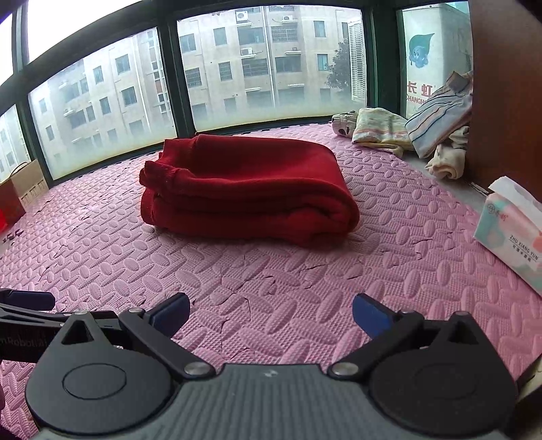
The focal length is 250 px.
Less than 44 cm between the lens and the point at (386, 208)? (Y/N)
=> Y
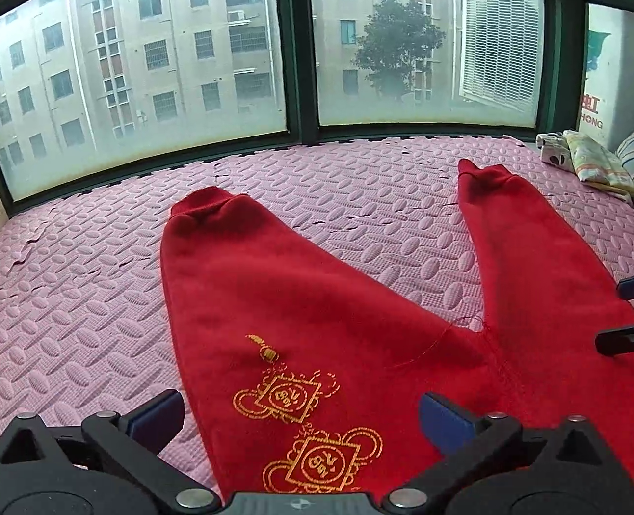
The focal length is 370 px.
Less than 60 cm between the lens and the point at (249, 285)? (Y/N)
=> Y
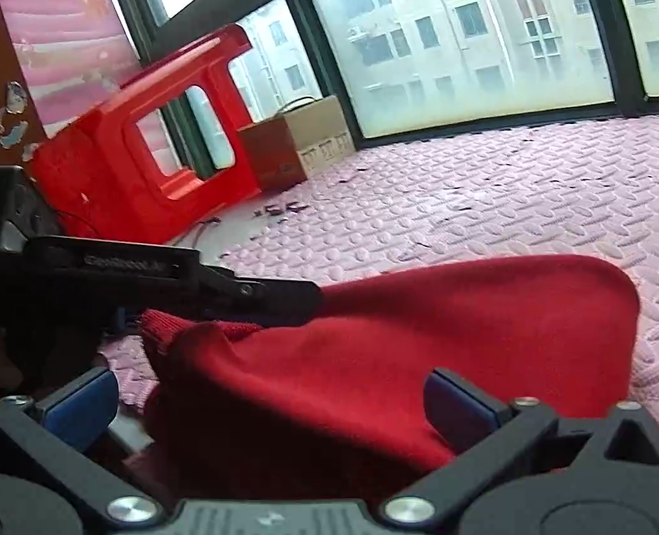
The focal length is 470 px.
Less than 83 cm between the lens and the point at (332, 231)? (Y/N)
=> Y
